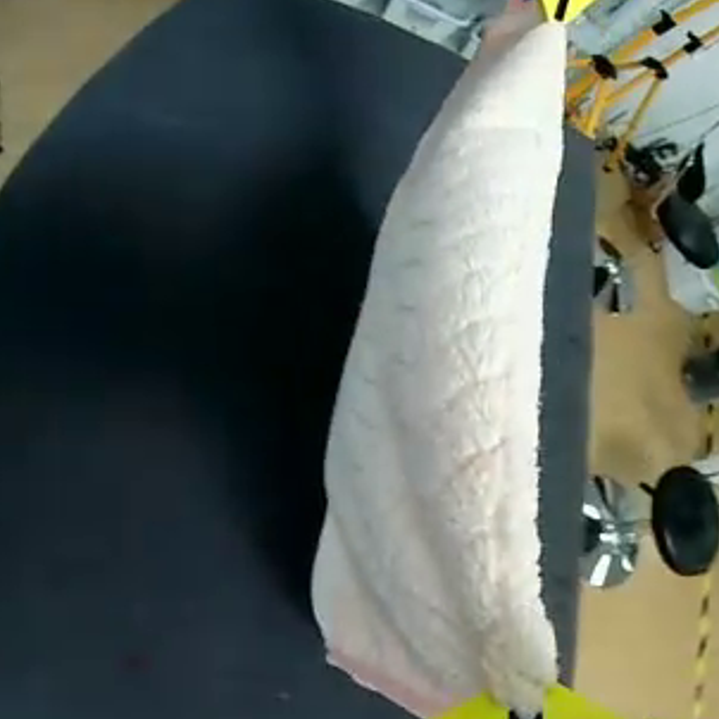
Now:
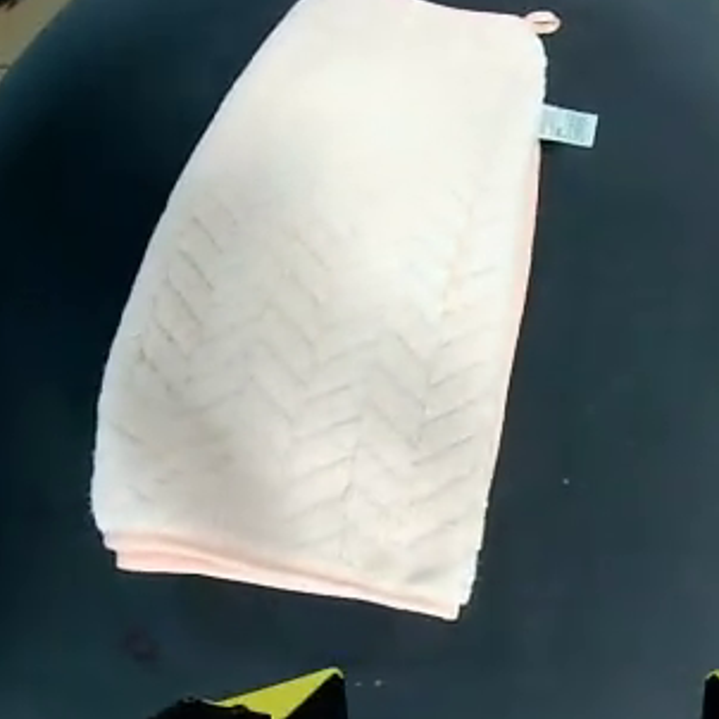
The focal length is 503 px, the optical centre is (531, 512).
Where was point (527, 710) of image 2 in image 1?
out of view
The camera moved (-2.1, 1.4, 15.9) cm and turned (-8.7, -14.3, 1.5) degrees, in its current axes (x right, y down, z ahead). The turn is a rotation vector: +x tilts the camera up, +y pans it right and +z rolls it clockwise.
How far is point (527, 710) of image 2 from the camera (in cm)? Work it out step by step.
In image 1: out of view, so can't triangulate
Depth by eye ≈ 25.3 cm
